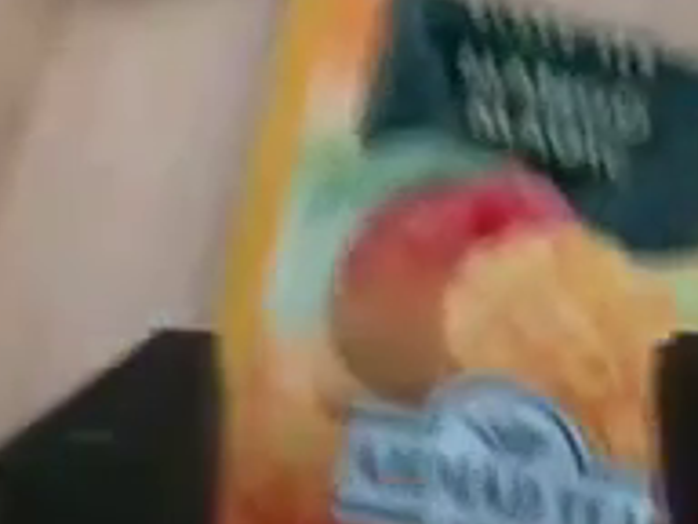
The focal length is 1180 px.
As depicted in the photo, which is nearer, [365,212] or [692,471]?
[692,471]

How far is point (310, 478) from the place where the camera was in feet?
0.395

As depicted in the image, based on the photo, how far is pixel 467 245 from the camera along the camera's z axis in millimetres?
129

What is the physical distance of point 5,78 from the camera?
0.129 metres

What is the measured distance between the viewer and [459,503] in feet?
0.401

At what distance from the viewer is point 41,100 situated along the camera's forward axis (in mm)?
129

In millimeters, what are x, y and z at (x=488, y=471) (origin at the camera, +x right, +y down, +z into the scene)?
(14, 21, 123)

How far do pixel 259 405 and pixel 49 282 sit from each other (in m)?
0.026

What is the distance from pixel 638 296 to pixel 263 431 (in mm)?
44

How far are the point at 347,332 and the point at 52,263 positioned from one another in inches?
1.26

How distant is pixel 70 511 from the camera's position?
0.069 meters

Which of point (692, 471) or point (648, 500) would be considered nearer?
point (692, 471)

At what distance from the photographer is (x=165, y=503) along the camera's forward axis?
0.081 m

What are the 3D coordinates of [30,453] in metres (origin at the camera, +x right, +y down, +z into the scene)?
(-0.020, 0.012, 0.077)

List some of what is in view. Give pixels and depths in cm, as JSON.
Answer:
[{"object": "orange mango sachet", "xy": [510, 380], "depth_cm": 12.6}]

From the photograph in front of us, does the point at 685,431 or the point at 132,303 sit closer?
the point at 685,431

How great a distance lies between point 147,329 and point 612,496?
0.052 metres

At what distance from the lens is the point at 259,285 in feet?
0.412
